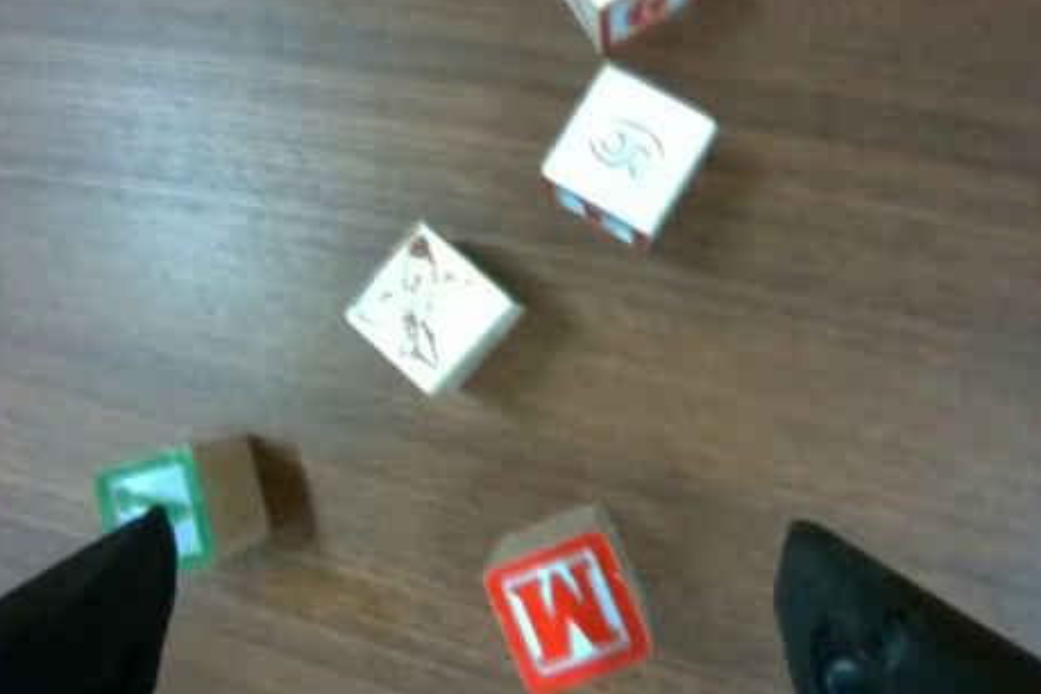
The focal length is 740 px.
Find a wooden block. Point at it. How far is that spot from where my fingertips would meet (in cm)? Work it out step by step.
Where the fingertips would meet: at (474, 556), depth ≈ 9.5 cm
Wooden block: at (565, 595), depth ≈ 16.4 cm
Forward = object depth - fingertip depth = 16.4 - 9.5 = 6.9 cm
Right of the fingertips ≈ 2.0 cm
Down from the fingertips ≈ 3.4 cm
Distance = √(forward² + right² + down²) = √(6.9² + 2.0² + 3.4²) = 7.9 cm
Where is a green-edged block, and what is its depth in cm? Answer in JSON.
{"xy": [157, 481], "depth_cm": 18.1}
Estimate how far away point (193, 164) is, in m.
0.222
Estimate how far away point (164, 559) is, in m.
0.092
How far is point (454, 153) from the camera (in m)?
0.208
